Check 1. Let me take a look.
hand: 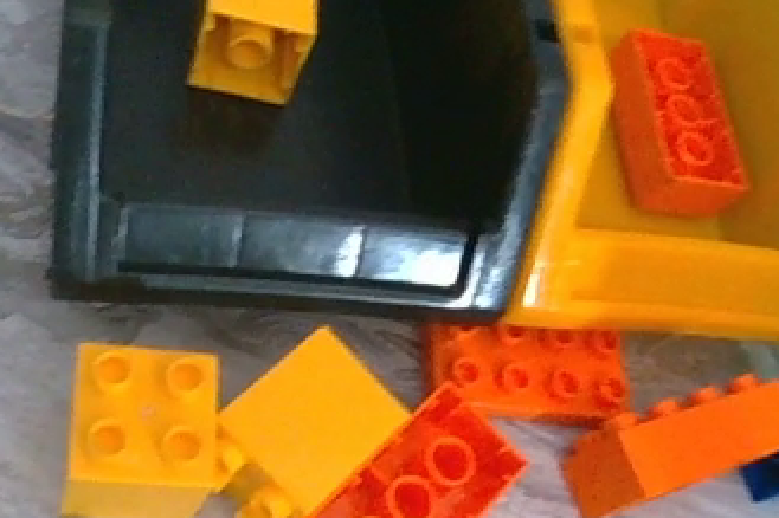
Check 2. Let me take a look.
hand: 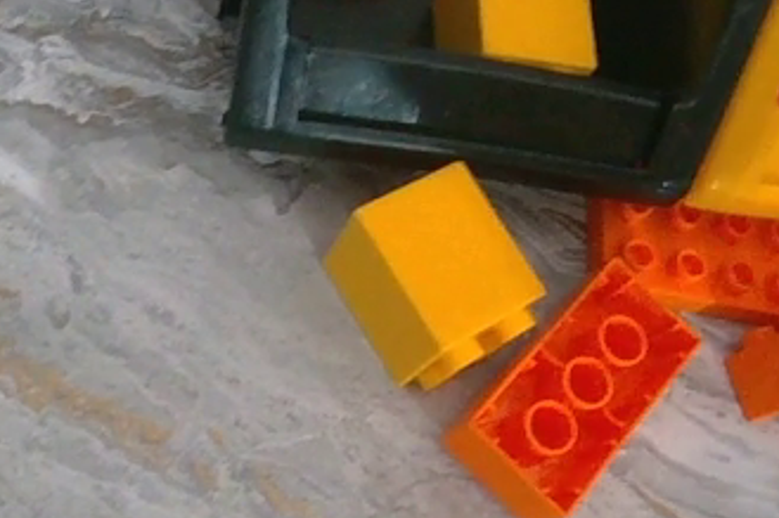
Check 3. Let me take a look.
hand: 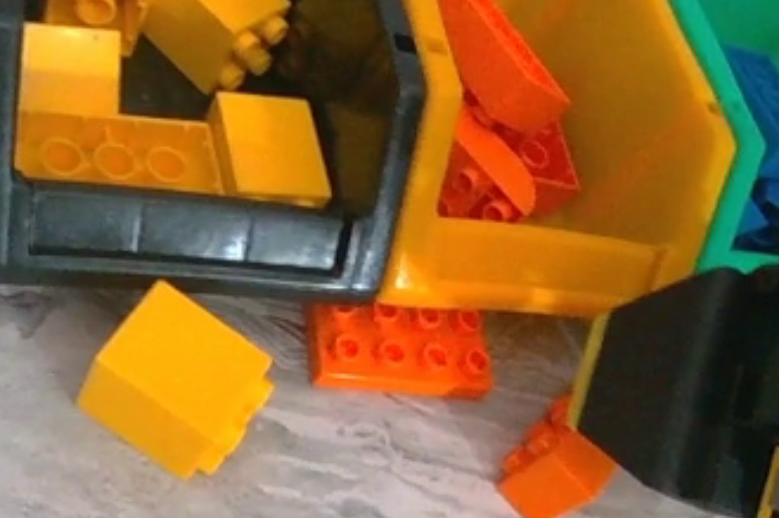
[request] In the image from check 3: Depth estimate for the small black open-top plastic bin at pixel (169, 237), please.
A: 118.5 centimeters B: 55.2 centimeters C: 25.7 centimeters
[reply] C
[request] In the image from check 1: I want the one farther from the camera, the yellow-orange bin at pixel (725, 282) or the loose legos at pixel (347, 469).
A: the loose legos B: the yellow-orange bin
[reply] B
